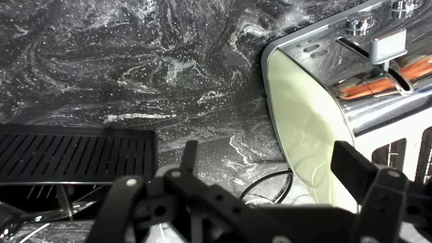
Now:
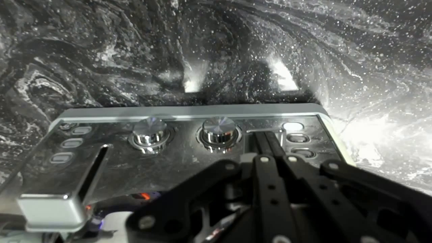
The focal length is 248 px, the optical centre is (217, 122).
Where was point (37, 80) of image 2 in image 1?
[244, 29]
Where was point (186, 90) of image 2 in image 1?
out of view
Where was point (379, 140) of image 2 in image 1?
out of view
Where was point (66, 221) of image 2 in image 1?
[399, 50]
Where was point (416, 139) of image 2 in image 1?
out of view
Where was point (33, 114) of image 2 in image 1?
[238, 62]
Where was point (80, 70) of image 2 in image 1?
[276, 8]
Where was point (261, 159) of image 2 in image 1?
on the gripper
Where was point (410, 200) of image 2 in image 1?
on the gripper
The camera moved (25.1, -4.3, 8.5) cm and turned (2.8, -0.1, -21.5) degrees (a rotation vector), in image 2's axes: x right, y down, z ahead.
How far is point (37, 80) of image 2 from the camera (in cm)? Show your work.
In image 1: (244, 29)
Lens distortion: small
Without the rotation = (244, 29) rotated by (-2.8, 0.1, 21.5) degrees = (274, 58)
Shift in x = 274 - 37 = 237 px
Pixels from centre = 274 - 217 = 57 px
Depth = (focal length * move right - pixels from centre * move ahead) / shift = (248 * 25.1 - 57 * 8.5) / 237 = (6224.8 - 484.5) / 237 = 5740.3 / 237 = 24.2 cm
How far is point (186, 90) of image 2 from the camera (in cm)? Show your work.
In image 1: out of view, so can't triangulate
Estimated depth ≈ 24.7 cm
